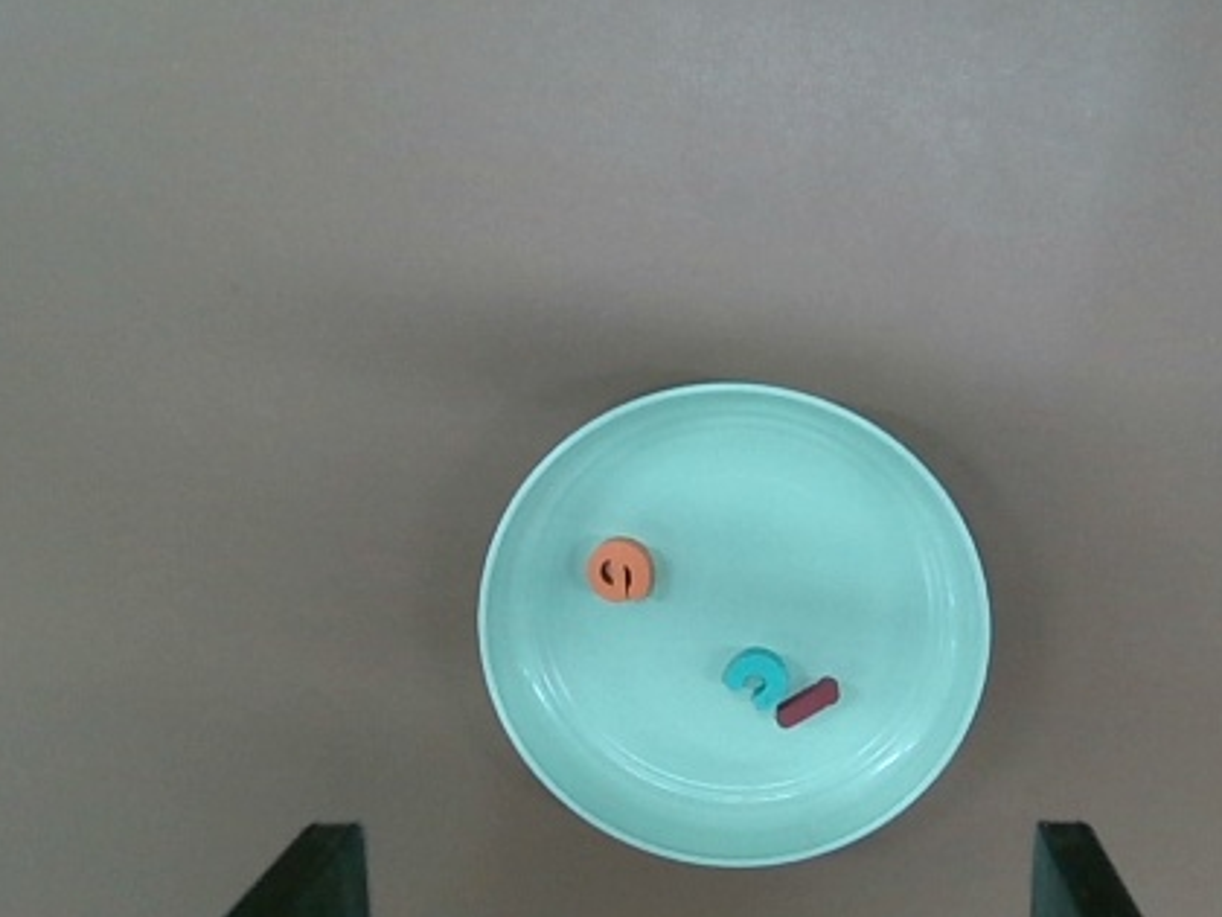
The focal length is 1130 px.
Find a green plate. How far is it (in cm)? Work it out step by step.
Pixel: (801, 537)
Opposite edges: (481, 625), (987, 625)
Size in the image = 987 - 481 = 506 px
Real size ~ 19.6 cm
Distance from the camera = focal length * real size / size in the image = 1130 * 19.6 / 506 = 43.8 cm
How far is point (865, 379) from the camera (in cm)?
44.2
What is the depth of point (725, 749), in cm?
46.5
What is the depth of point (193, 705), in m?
0.47
